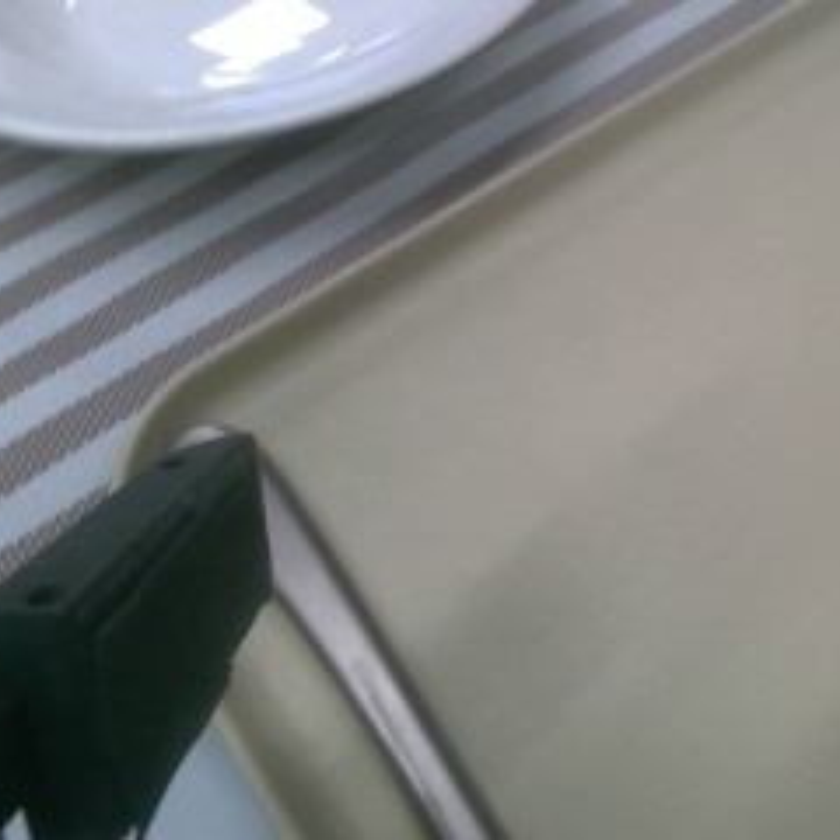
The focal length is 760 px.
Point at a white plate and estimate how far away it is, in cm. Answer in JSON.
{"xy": [89, 75], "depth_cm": 21.4}
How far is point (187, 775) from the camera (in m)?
0.138
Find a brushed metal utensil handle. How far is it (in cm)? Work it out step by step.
Pixel: (313, 593)
Opposite edges: (333, 671), (384, 640)
Span in pixels = √((384 − 333)² + (671 − 640)²) = 60 px
Real span ≈ 1.1 cm
Depth = focal length × real span / span in pixels = 760 × 1.1 / 60 = 13.9 cm
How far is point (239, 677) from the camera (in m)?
0.142
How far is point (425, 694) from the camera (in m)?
0.144
